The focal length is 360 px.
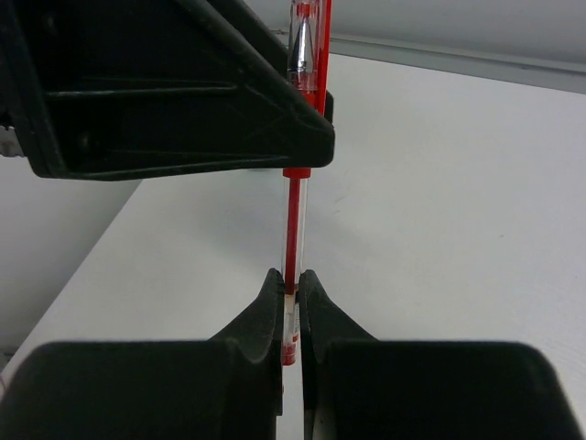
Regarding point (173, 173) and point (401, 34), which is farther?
point (401, 34)

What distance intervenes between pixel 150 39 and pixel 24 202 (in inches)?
24.48

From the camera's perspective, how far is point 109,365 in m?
0.033

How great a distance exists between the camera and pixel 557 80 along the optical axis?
0.412 m

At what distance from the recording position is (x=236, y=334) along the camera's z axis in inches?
3.24

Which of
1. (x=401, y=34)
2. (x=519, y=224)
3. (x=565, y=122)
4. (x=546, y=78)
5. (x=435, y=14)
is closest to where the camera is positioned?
(x=519, y=224)

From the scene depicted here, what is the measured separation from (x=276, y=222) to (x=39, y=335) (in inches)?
16.65

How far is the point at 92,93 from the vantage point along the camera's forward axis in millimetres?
97

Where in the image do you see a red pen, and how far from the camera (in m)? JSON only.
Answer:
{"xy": [293, 220], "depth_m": 0.130}

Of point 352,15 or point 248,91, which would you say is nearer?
point 248,91

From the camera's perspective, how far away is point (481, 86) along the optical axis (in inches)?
16.93

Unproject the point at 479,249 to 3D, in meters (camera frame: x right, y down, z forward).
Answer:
(0.180, 0.027, 0.353)

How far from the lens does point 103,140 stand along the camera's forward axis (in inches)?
4.18

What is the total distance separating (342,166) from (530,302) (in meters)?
0.251

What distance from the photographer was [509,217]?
355 millimetres

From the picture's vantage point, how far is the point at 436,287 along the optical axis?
1.164ft

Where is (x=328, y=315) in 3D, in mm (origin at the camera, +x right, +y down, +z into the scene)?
(8, 25, 95)

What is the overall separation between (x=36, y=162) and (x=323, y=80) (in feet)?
0.288
